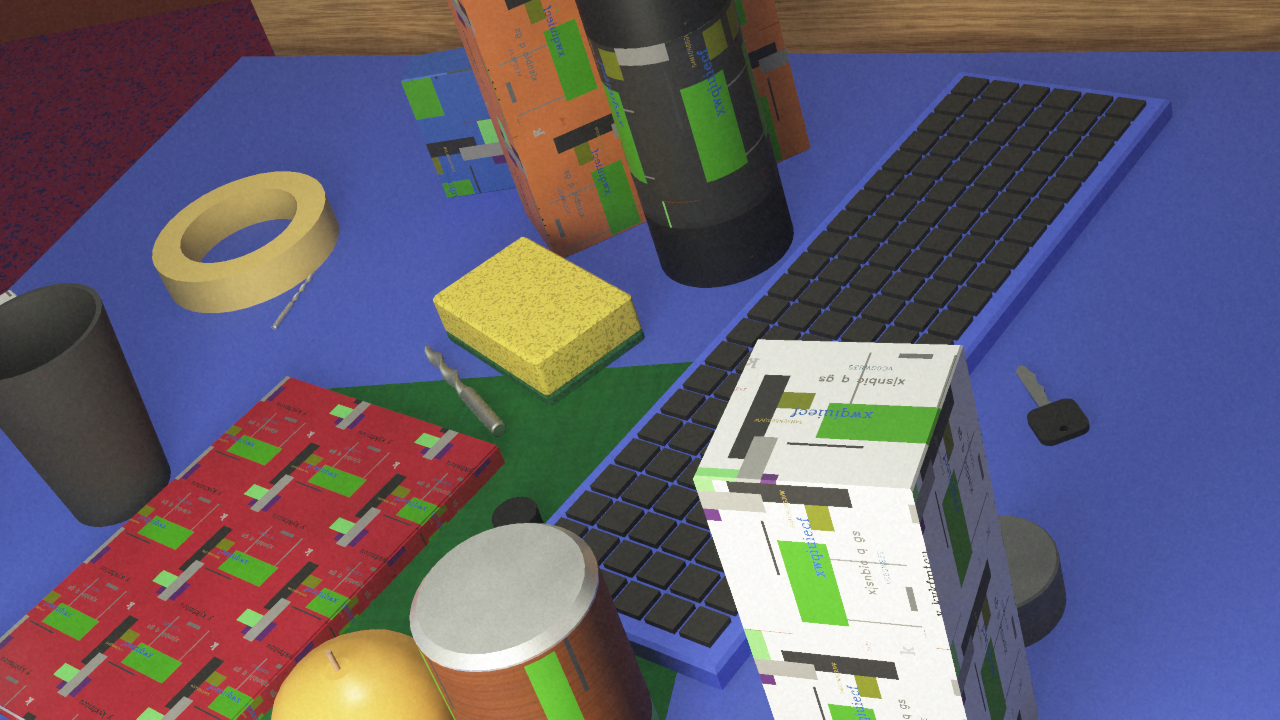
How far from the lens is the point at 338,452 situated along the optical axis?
0.94 metres

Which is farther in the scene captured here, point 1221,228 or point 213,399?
point 213,399

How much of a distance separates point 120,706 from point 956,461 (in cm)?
43.5

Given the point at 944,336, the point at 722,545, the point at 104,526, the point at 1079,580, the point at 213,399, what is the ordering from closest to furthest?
the point at 722,545 → the point at 1079,580 → the point at 944,336 → the point at 104,526 → the point at 213,399

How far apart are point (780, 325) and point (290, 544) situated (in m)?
0.27

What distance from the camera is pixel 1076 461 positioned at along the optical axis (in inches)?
31.82

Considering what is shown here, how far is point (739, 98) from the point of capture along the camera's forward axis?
0.92 meters

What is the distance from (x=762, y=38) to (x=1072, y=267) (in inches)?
8.70

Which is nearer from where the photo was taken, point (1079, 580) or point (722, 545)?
point (722, 545)

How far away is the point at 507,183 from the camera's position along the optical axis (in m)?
1.11

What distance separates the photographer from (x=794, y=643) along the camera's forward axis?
61.7cm

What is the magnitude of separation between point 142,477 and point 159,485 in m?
0.01

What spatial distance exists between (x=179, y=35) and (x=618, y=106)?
2.89 metres

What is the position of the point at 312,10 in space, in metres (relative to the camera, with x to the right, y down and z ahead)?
(-0.245, -0.261, 1.365)

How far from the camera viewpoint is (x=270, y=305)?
1085 millimetres

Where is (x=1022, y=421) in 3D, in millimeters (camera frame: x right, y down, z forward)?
(175, 28, 837)

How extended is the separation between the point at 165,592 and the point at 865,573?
0.43m

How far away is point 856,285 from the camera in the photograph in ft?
3.02

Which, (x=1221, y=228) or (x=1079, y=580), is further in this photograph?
(x=1221, y=228)

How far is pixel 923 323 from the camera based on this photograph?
88.3 cm

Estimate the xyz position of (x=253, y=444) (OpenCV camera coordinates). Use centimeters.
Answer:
(-20.3, 4.4, 96.1)

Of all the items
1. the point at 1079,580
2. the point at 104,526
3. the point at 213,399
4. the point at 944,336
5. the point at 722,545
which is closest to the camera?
the point at 722,545

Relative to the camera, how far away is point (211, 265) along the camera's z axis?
3.580ft
